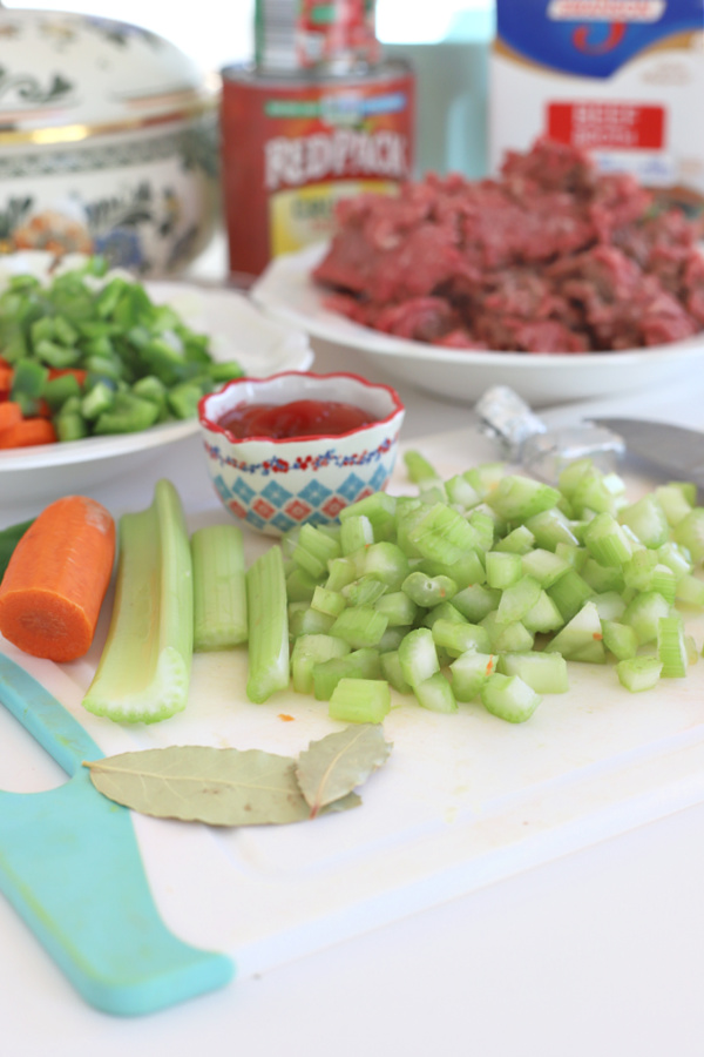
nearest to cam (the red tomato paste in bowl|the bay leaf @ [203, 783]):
bay leaf
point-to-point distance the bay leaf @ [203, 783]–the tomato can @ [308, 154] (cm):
50
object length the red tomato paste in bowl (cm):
6
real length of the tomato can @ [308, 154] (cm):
13
